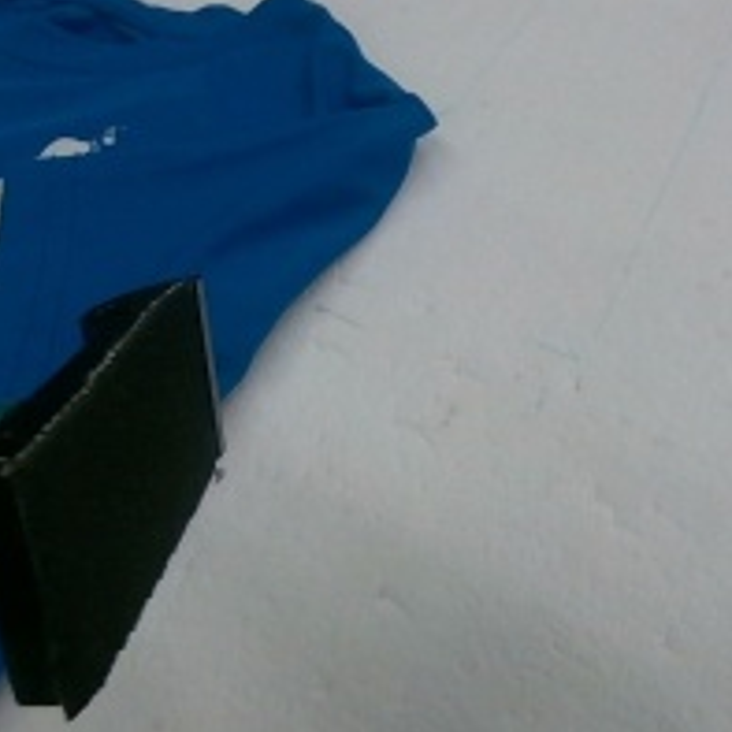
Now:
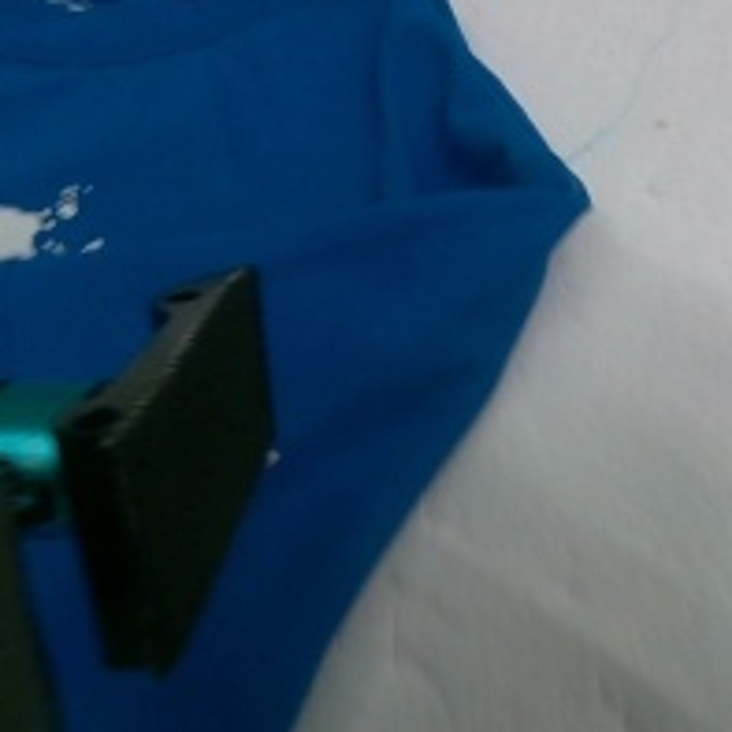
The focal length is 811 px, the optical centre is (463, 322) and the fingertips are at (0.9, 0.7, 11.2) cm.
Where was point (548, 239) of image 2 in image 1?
[412, 138]
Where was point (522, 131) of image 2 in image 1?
[398, 90]
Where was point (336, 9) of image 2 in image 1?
[282, 42]
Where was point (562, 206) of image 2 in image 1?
[423, 116]
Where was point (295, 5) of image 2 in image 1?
[256, 42]
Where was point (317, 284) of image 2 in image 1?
[272, 162]
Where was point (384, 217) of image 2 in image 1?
[313, 128]
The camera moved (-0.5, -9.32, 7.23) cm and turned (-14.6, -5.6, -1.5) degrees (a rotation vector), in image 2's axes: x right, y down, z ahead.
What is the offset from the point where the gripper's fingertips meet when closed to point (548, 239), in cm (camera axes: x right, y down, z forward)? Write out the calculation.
In image 1: (412, 138)
Lens distortion: small
Without the rotation = (412, 138) rotated by (14.6, 5.6, 1.5) degrees = (499, -98)
Parallax in y = -98 - 239 = -337 px
Pixels from centre = -98 - 322 = -420 px
Depth = (focal length * move down - pixels from centre * move ahead) / parallax = (811 * (-9.32) - (-420) * 7.23) / (-337) = (-7558.52 - (-3036.6)) / (-337) = -4521.92 / (-337) = 13.4 cm
Right of the camera = (x - centre x) * depth / focal length = (548 - 463) * 13.4 / 811 = 1.4 cm
Down from the camera = (y - centre y) * depth / focal length = (239 - 322) * 13.4 / 811 = -1.4 cm
From the fingertips = (right, down, depth) - fingertips = (1.4, -1.4, 13.4) - (0.9, 0.7, 11.2) = (0.5, -2.1, 2.2) cm
Between the fingers? no
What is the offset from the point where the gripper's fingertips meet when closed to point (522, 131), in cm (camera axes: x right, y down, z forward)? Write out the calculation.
In image 1: (398, 90)
Lens distortion: small
Without the rotation = (398, 90) rotated by (14.6, 5.6, 1.5) degrees = (485, -157)
Parallax in y = -157 - 131 = -288 px
Pixels from centre = -157 - 322 = -479 px
Depth = (focal length * move down - pixels from centre * move ahead) / parallax = (811 * (-9.32) - (-479) * 7.23) / (-288) = (-7558.52 - (-3463.17)) / (-288) = -4095.35 / (-288) = 14.2 cm
Right of the camera = (x - centre x) * depth / focal length = (522 - 463) * 14.2 / 811 = 1.0 cm
Down from the camera = (y - centre y) * depth / focal length = (131 - 322) * 14.2 / 811 = -3.3 cm
From the fingertips = (right, down, depth) - fingertips = (1.0, -3.3, 14.2) - (0.9, 0.7, 11.2) = (0.1, -4.0, 3.0) cm
Between the fingers? no
